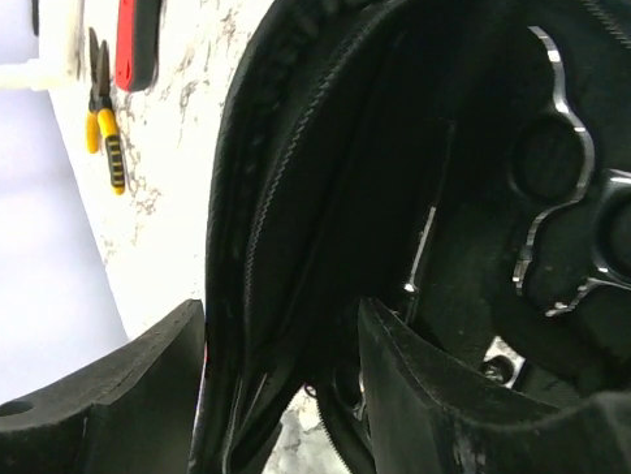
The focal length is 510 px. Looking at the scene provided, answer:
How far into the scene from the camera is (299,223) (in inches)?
5.79

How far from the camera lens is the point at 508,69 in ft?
0.453

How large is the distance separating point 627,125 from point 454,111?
5.0 centimetres

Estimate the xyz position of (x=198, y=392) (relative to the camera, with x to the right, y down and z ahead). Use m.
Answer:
(-0.031, 0.041, 0.133)

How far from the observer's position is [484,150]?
0.493ft

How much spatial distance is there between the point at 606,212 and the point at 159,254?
0.421 m

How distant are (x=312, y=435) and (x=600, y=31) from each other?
10.08 inches

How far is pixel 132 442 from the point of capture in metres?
0.082

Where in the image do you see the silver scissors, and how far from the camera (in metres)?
(618, 278), 0.125 metres

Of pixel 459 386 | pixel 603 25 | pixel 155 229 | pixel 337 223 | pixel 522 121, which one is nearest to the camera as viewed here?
pixel 459 386

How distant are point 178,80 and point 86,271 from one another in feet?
1.740

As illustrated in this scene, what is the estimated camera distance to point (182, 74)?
0.339m

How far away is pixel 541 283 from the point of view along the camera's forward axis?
143mm

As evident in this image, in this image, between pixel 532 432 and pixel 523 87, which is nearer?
pixel 532 432

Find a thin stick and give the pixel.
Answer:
(427, 244)

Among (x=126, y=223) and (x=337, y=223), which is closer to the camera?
(x=337, y=223)

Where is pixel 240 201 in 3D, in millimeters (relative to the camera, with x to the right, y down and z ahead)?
(-19, -9, 129)

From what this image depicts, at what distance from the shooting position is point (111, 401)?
0.251 ft

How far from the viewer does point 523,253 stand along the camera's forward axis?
0.146 m
